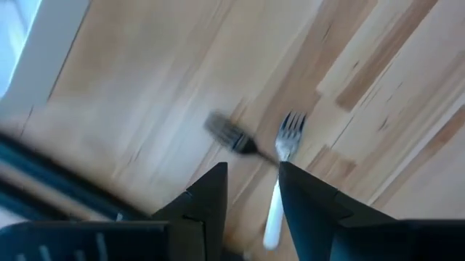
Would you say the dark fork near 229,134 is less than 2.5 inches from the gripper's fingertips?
Nope
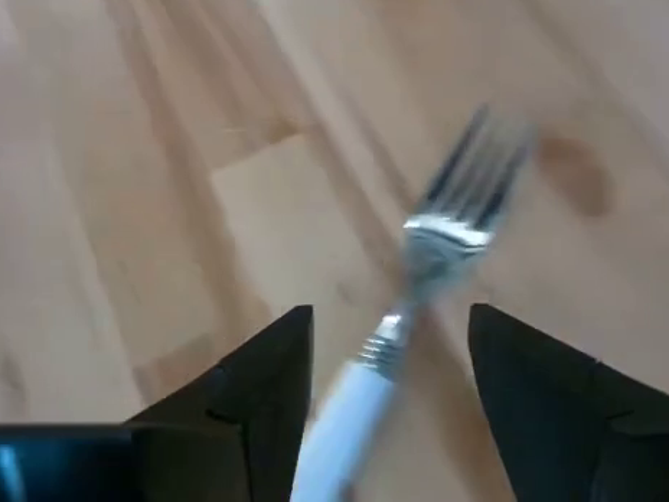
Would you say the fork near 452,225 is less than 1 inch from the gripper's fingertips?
Nope
